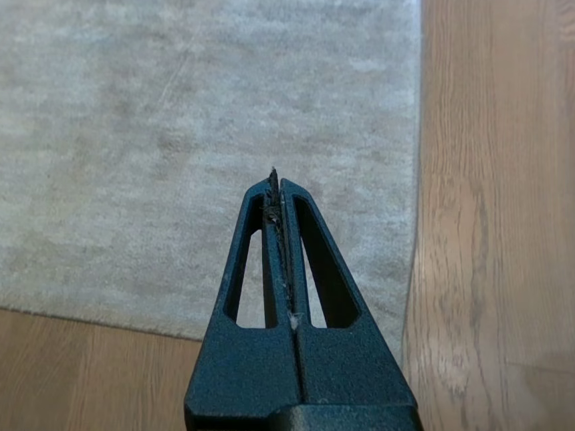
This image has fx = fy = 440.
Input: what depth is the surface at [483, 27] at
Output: The surface at [483, 27] sits about 36.0 inches away.
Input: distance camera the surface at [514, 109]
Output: It's about 33.5 inches away.
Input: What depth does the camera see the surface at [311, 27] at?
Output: I'd estimate 34.7 inches.
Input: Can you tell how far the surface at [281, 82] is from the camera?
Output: 32.7 inches.
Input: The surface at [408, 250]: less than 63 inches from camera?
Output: Yes.
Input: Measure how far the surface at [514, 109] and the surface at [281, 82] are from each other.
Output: It comes to 17.1 inches.
